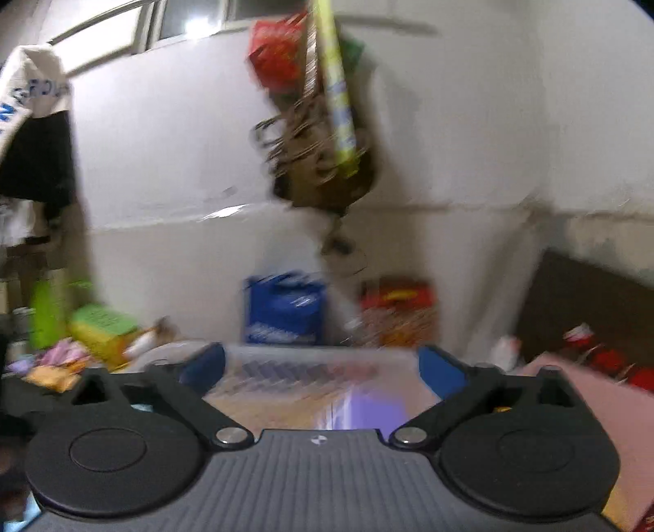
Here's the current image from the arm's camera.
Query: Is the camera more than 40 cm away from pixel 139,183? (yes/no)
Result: yes
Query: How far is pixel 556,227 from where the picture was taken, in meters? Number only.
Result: 0.898
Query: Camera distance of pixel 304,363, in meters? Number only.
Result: 0.262
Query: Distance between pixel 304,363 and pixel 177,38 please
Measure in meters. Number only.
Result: 1.210
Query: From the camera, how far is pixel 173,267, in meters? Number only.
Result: 0.963
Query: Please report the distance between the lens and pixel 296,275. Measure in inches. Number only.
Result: 38.1
